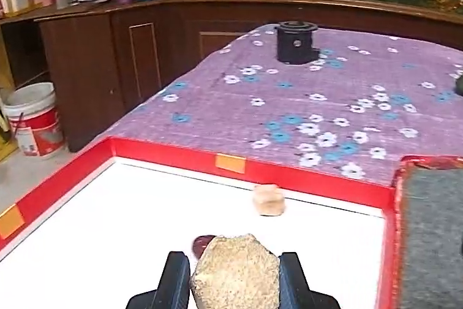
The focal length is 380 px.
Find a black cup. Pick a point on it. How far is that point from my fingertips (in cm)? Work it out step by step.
Where the fingertips would meet: at (229, 273), depth ≈ 13.1 cm
Black cup: at (297, 41), depth ≈ 56.8 cm
Forward = object depth − fingertip depth = 56.8 − 13.1 = 43.7 cm
Right of the fingertips ≈ 10.7 cm
Down from the fingertips ≈ -24.6 cm
Total distance = √(forward² + right² + down²) = √(43.7² + 10.7² + (-24.6)²) = 51.3 cm
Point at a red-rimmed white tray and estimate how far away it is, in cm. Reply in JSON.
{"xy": [174, 167], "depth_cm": 33.5}
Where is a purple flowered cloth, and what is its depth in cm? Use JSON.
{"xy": [327, 94], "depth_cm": 48.3}
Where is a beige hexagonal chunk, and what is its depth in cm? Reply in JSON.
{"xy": [234, 290], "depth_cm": 10.5}
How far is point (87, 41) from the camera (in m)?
1.476
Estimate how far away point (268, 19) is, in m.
1.365
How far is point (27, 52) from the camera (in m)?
1.891
